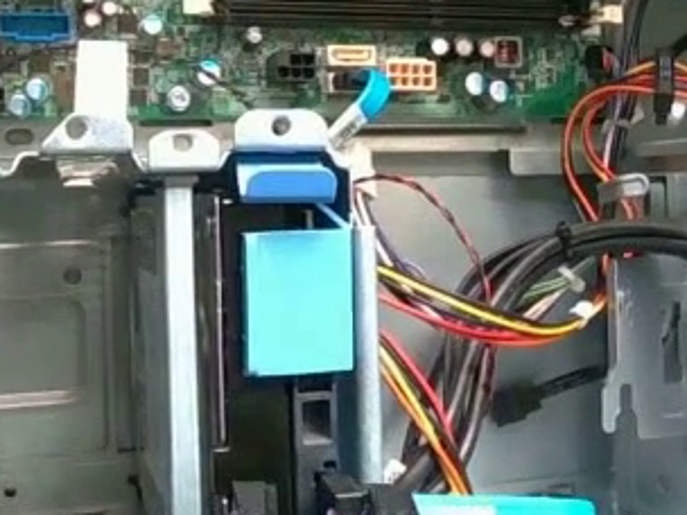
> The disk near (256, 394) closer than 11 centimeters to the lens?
No
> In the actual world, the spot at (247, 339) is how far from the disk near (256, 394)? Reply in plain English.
1.1 centimeters or so.
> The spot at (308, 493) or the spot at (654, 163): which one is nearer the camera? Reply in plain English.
That would be the spot at (308, 493).
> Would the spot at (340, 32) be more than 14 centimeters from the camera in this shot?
Yes
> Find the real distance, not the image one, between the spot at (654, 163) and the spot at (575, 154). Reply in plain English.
Roughly 2.9 centimeters.
